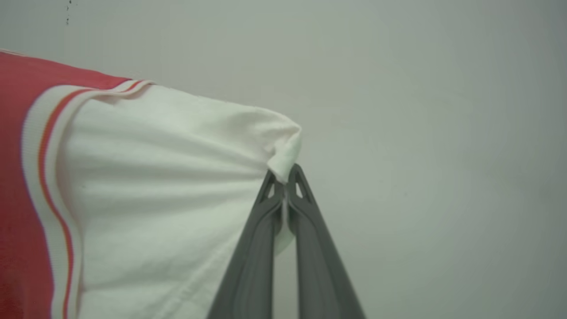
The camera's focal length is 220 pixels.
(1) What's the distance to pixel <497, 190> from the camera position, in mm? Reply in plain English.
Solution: Depth: 354 mm.
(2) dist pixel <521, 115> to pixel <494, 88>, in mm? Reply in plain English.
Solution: Around 66 mm.
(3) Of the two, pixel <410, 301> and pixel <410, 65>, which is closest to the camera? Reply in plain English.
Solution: Pixel <410, 65>.
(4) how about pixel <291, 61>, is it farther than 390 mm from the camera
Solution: No
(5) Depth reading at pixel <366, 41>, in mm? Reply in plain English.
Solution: Pixel <366, 41> sits about 296 mm away.
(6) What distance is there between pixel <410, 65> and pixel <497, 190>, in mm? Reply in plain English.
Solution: Around 266 mm, point to point.
